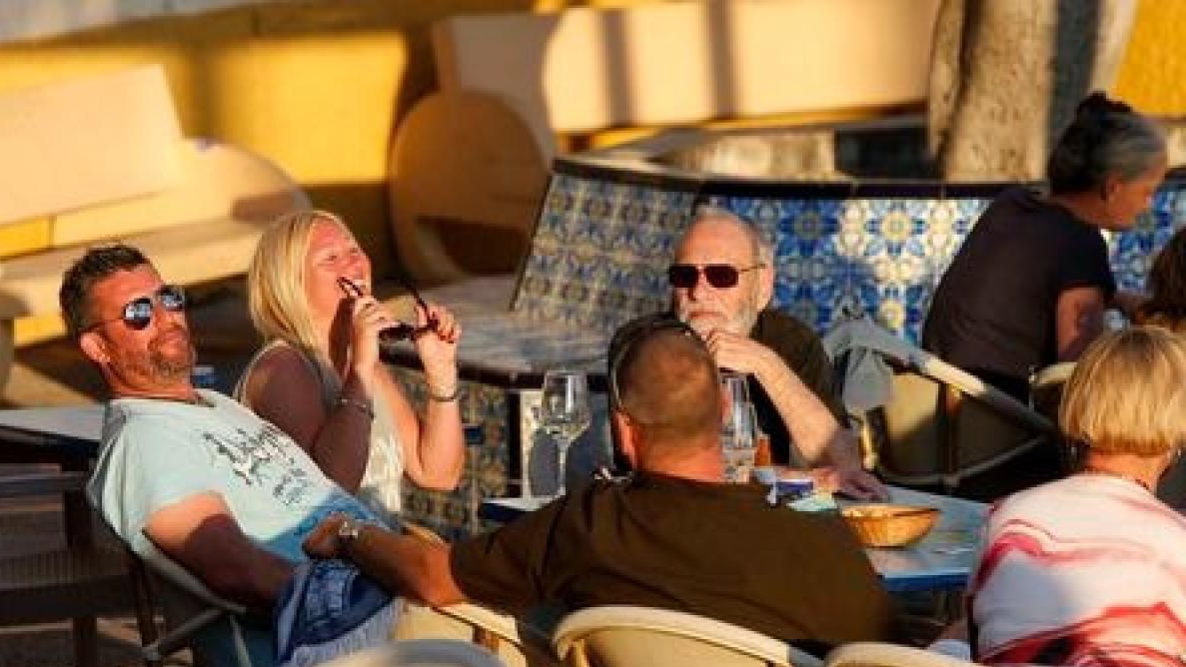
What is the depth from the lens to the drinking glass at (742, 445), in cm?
1400.0
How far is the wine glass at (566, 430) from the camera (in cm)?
1475.0
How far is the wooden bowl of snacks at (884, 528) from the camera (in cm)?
1387.5
